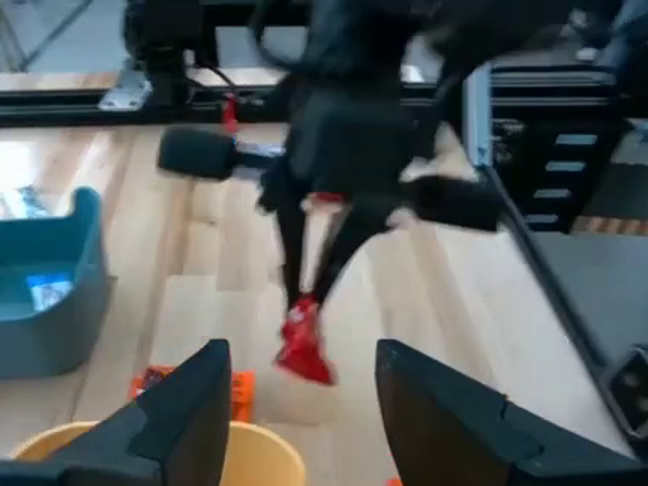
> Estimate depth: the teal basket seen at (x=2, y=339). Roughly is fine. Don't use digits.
three hundred two millimetres
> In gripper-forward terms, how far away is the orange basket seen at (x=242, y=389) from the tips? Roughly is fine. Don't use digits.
one hundred eighty-five millimetres
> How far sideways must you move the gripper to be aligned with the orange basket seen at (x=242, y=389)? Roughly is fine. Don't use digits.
twenty-three millimetres left
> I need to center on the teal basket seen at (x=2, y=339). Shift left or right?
left
